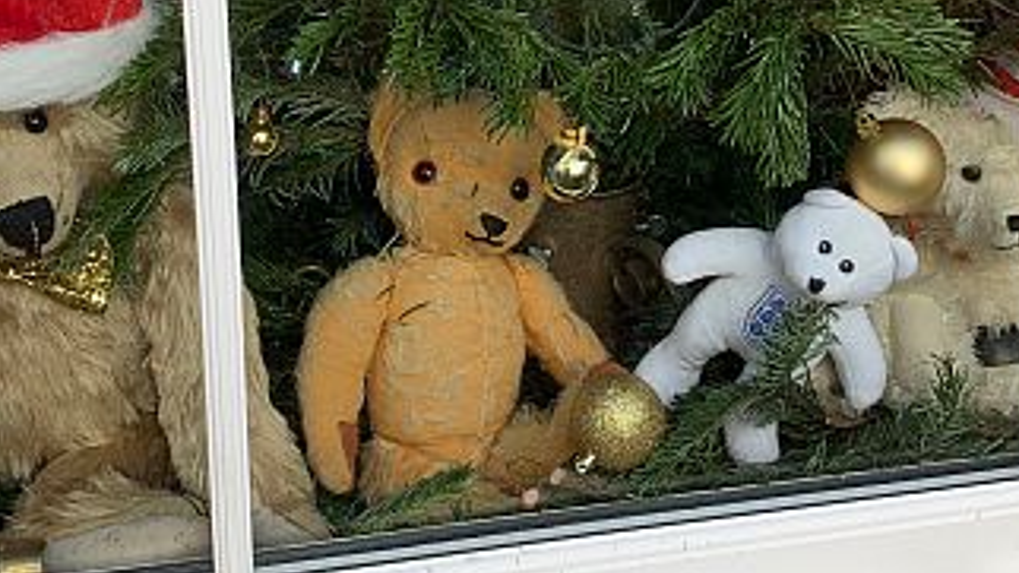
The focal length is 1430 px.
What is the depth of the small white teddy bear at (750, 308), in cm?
98.3
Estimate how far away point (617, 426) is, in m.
0.930
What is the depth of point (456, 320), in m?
0.941
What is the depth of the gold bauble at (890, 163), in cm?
98.3
